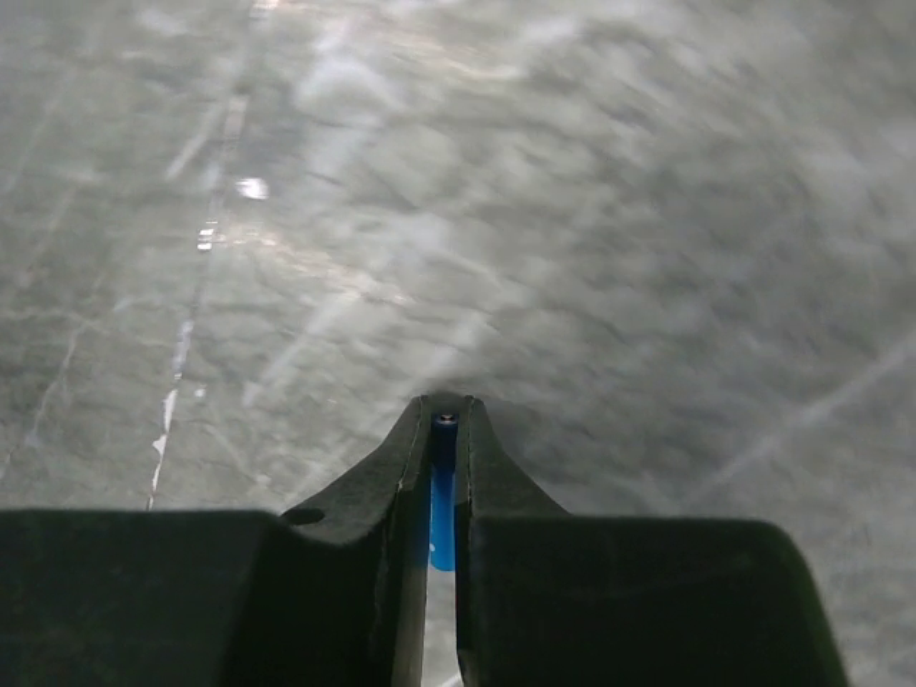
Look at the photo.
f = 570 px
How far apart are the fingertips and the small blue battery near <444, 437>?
About 1.5 in
